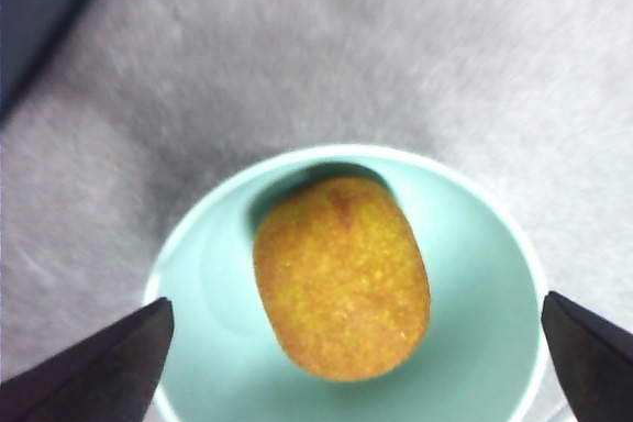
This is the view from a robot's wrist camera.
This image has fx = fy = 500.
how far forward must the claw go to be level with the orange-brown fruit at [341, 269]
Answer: around 3.2 centimeters
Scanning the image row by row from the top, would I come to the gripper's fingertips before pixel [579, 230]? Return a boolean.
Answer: false
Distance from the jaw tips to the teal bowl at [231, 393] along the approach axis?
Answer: around 3.7 centimeters
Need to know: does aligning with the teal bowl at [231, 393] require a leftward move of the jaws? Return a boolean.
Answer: true
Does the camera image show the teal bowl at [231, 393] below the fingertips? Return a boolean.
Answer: true
